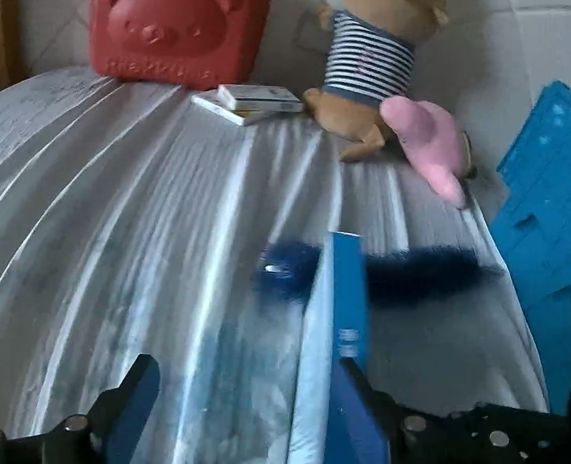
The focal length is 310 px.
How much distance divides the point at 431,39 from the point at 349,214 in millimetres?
475

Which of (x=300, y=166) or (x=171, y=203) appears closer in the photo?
(x=171, y=203)

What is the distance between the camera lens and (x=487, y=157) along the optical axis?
2.244ft

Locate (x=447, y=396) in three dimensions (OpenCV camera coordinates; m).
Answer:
(0.158, 0.143, 0.235)

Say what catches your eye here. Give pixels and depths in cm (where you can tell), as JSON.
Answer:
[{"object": "red bear-face bag", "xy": [182, 20], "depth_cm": 37.6}, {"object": "striped-shirt plush toy", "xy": [371, 53], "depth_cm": 41.1}, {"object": "blue cartoon-printed box", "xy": [332, 393]}, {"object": "worktop", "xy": [50, 220], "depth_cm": 23.2}, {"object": "dark blue fluffy duster", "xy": [421, 271], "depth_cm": 32.0}]

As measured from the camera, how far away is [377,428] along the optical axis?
0.234 feet

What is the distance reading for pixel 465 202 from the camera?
0.483 meters

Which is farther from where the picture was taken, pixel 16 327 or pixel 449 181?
pixel 449 181

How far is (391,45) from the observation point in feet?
1.333

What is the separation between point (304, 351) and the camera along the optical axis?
21.3 centimetres

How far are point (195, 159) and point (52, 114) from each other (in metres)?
0.259

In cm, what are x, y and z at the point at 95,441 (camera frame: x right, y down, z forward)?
(-4.7, 5.2, 5.5)

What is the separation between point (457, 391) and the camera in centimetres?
24.1

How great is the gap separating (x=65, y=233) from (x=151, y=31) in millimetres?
346

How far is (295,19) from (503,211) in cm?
49.5

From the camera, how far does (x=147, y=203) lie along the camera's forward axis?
283mm

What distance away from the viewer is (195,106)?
1.466 ft

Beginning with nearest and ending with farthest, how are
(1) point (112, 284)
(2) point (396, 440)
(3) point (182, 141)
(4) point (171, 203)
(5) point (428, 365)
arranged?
1. (2) point (396, 440)
2. (1) point (112, 284)
3. (5) point (428, 365)
4. (4) point (171, 203)
5. (3) point (182, 141)
